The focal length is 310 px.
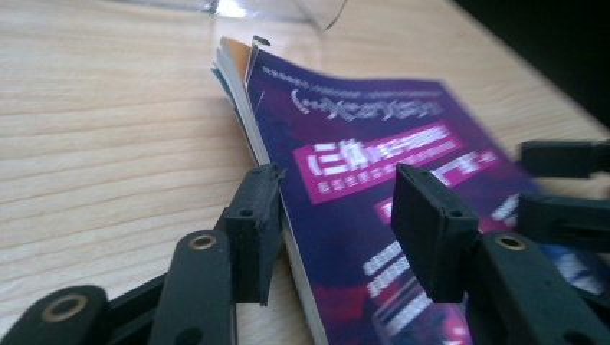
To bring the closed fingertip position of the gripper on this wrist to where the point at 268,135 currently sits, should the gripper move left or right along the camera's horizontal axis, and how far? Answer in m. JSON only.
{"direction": "left", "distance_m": 0.025}

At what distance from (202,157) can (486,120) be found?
0.22 m

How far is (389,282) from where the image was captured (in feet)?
0.38

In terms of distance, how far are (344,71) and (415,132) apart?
0.07 metres

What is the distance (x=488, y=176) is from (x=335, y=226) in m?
0.12

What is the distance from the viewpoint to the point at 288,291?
0.11 metres

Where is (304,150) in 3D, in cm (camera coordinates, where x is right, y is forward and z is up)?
(0.0, 14.1, 1.0)

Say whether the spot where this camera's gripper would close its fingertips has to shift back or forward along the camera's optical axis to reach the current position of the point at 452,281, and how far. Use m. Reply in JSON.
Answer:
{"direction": "back", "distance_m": 0.040}

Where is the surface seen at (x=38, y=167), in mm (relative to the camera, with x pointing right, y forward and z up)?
(-93, 108, 2)

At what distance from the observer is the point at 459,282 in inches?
2.85

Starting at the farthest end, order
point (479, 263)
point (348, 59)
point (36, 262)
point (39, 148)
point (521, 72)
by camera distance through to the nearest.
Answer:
1. point (521, 72)
2. point (348, 59)
3. point (39, 148)
4. point (36, 262)
5. point (479, 263)

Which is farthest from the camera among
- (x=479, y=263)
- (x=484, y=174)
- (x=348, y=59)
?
(x=348, y=59)

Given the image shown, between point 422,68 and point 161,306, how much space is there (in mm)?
270

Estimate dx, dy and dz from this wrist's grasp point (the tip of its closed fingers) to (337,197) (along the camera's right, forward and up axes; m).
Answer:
(0.004, 0.020, -0.004)

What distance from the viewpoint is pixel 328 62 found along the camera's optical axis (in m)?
0.22

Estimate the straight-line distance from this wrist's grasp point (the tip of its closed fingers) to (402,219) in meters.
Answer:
0.03

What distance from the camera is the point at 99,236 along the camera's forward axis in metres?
0.10

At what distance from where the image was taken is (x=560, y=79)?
1.488 feet

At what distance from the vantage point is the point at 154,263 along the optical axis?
0.334 ft

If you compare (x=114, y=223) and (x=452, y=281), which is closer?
(x=452, y=281)

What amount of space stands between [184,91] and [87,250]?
86mm

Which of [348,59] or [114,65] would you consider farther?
[348,59]

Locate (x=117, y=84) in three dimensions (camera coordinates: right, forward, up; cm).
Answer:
(-8.6, 14.2, 4.0)

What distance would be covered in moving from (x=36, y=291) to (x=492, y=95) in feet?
1.08

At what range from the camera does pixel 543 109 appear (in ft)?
0.98

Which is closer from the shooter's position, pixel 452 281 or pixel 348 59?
pixel 452 281

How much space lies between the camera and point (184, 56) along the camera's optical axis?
0.557 feet
